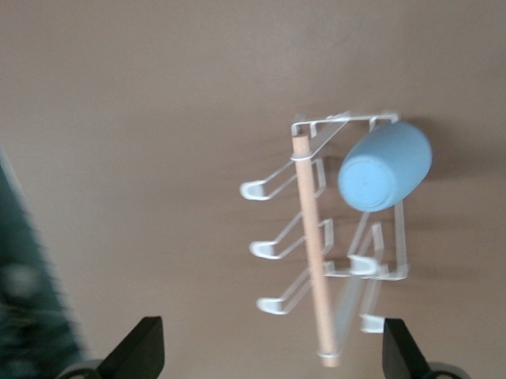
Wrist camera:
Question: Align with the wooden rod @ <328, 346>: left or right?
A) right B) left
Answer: A

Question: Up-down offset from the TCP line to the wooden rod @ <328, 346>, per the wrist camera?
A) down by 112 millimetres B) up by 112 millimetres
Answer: A

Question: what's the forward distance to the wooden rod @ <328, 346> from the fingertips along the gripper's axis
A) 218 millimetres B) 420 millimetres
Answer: A

